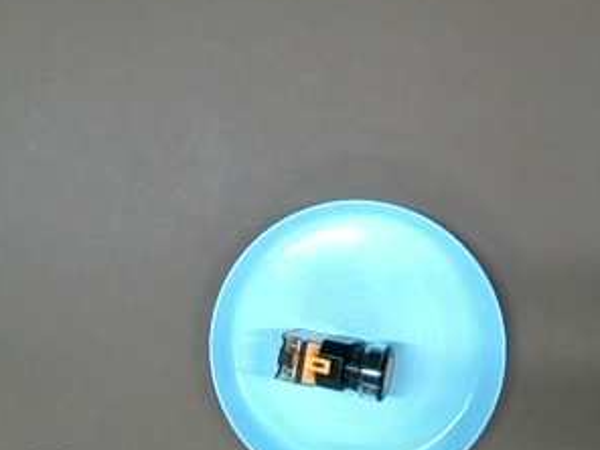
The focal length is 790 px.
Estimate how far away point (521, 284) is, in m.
0.502
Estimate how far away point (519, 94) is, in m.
0.506
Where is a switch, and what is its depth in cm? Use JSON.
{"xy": [335, 365], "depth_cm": 47.2}
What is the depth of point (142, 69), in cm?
53.0
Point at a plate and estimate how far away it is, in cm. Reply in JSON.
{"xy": [408, 270], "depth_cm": 50.1}
